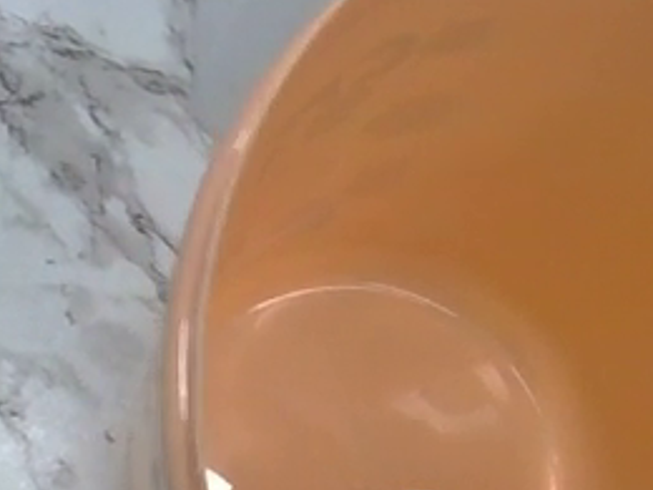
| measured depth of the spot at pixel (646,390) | 384 mm |
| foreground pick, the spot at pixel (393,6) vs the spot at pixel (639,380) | the spot at pixel (393,6) |
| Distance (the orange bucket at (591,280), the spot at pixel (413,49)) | 147 mm |
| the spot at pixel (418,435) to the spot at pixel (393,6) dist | 228 mm |
